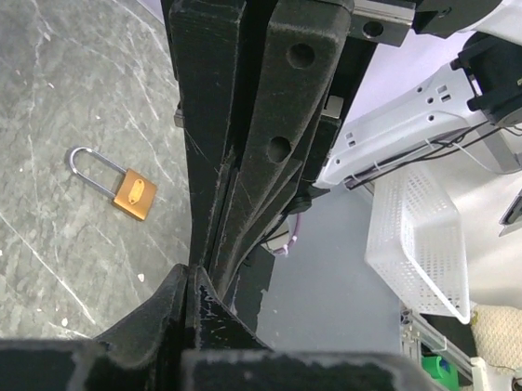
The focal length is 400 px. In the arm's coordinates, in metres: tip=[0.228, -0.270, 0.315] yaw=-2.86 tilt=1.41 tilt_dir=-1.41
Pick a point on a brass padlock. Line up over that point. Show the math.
Brass padlock: pixel (132, 199)
Where the gripper would land: (2, 367)
Offset right in the image ~ 0.101 m
Offset up in the image ~ 0.209 m
Image right, in the arm's axes = (cos(yaw), sin(yaw)) = (cos(-2.86), sin(-2.86)) = (-0.961, -0.278)
Image up, in the arm's axes = (-sin(yaw), cos(yaw)) = (0.278, -0.961)
Move = offset right * image right + offset up * image up = 0.101 * (-0.961, -0.278) + 0.209 * (0.278, -0.961) = (-0.039, -0.229) m
Target = tip + move = (0.228, -0.270) + (-0.039, -0.229) = (0.189, -0.499) m
Distance to move = sqrt((-0.039)**2 + (-0.229)**2) = 0.232 m
Lined up already (within 0.02 m)? 0.232 >= 0.02, so no
